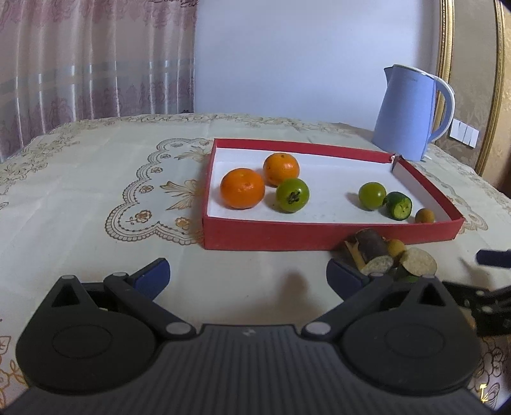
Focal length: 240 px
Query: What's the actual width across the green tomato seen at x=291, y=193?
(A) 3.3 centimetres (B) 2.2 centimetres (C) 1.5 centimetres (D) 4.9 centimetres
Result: A
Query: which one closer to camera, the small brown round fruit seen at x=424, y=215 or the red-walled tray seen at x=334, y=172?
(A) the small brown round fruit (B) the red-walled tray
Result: A
